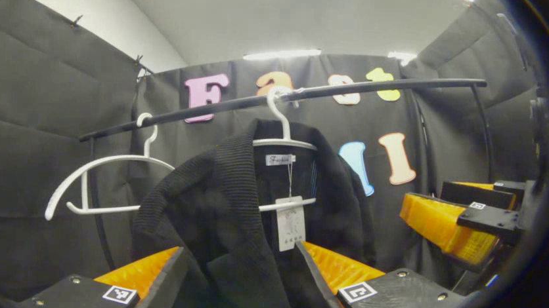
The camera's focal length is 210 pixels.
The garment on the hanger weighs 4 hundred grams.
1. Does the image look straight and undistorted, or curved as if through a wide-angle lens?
It looks curved, as if taken through a wide-angle lens.
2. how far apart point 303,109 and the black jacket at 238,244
A straight line from point 303,109 to the black jacket at 238,244 would be 1052 mm long.
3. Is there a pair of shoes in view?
No, there are no shoes in view.
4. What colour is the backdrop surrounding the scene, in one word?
Black
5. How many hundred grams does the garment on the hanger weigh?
4 hundred grams
